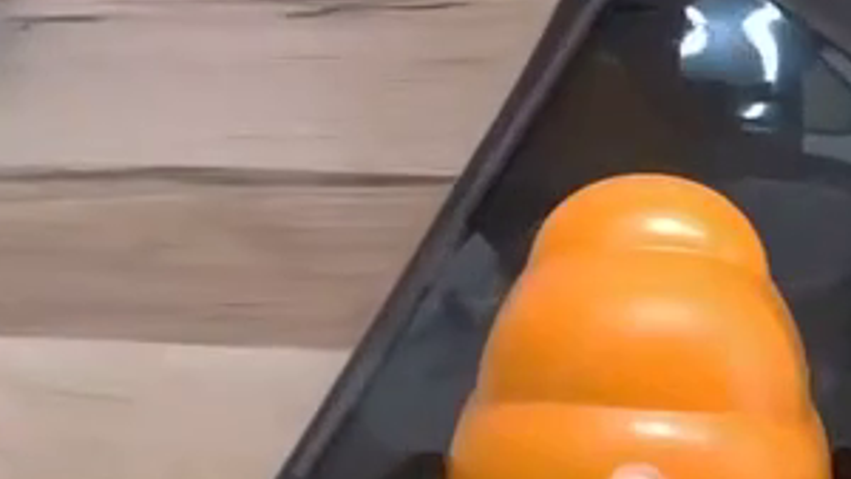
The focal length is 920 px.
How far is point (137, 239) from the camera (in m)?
0.216
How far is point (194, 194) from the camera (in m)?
0.212
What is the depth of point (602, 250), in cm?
9.6
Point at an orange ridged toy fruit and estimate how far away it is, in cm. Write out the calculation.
Position in the image: (642, 443)
Edge pixels: (449, 470), (826, 470)
Apparent span = 826 - 449 = 377 px
True span ≈ 3.9 cm
Depth = focal length · true span / apparent span = 920 · 3.9 / 377 = 9.5 cm
